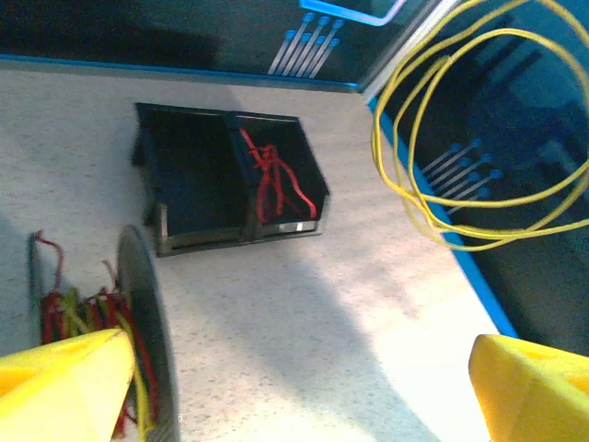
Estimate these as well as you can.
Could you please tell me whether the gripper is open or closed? The gripper is open, with its two yellow fingers well apart.
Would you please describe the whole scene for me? A robot gripper with yellow fingers is above a pale speckled surface. On the surface are a black two-compartment tray with a red string in one side and a dark container holding red and yellow strings. A loop of yellow cord hangs at the upper right, in front of dark panels with blue edges.
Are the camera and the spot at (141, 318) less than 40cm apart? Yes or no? yes
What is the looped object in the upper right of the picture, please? A yellow cord or cable
